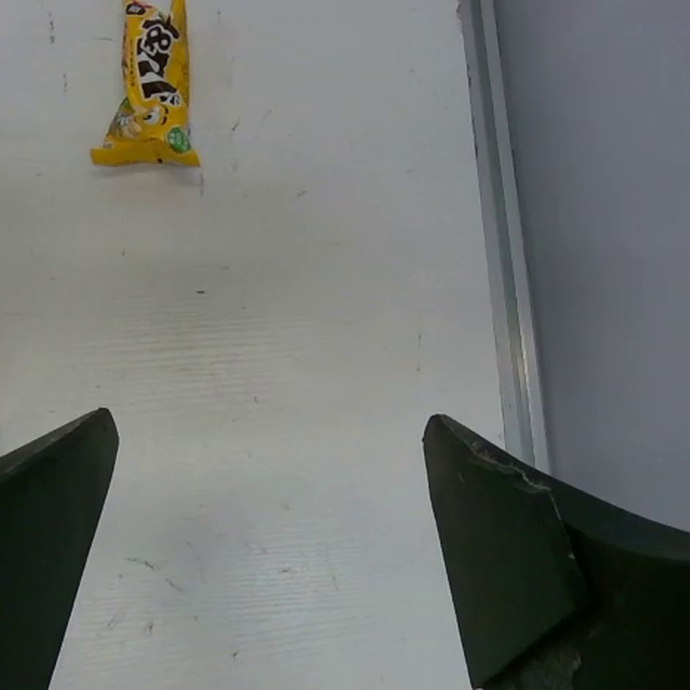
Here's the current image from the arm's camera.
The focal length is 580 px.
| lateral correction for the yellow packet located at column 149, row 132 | left |
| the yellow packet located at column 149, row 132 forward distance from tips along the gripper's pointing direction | 8.9 in |
